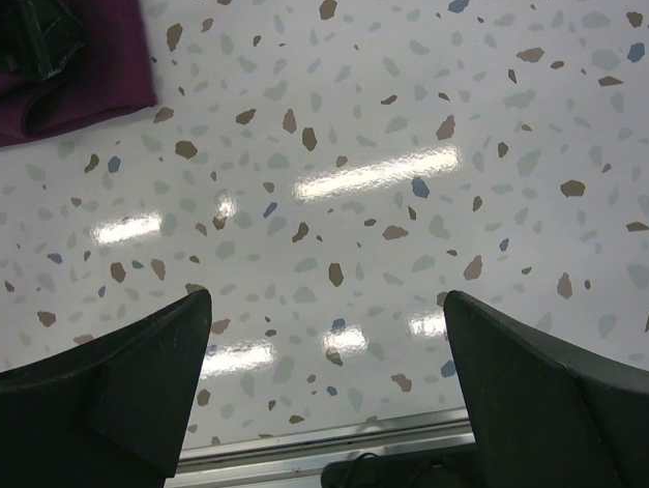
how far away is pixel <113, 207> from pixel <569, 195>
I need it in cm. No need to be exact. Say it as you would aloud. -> forty centimetres
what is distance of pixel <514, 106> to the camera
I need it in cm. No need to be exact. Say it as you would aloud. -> thirty-three centimetres
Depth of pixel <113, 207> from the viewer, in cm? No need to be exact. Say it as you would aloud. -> thirty-eight centimetres
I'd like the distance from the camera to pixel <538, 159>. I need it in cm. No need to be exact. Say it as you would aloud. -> thirty-three centimetres
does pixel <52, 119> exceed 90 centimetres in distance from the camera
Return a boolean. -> false
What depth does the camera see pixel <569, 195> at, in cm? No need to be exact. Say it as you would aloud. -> thirty-three centimetres
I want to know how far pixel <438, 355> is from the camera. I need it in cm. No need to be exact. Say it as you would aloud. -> thirty-four centimetres
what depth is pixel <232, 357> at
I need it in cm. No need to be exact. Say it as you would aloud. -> thirty-six centimetres
